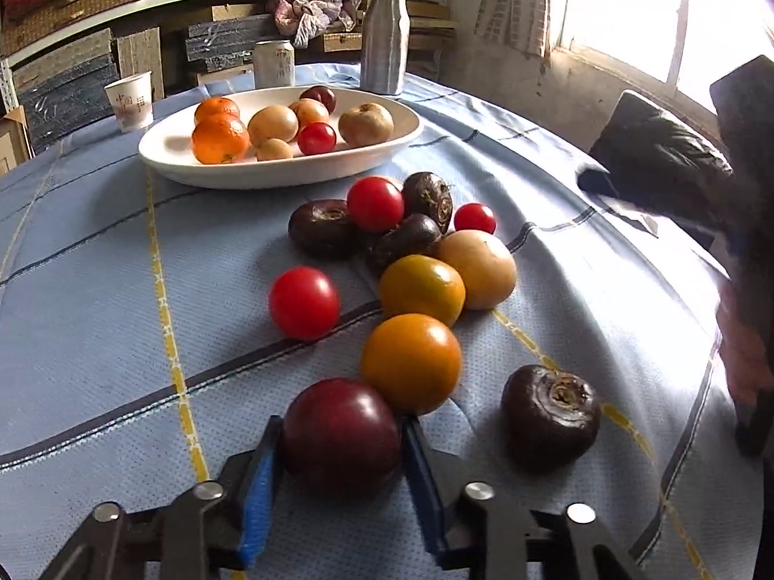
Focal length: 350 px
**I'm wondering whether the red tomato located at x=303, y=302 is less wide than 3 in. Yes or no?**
Yes

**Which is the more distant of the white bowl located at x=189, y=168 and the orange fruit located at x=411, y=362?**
white bowl

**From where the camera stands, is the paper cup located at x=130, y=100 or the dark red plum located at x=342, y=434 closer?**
dark red plum

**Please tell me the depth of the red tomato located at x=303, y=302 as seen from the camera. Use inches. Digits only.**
5.5

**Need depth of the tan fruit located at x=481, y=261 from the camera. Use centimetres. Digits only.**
15.2

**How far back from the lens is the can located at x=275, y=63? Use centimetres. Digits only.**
39.6

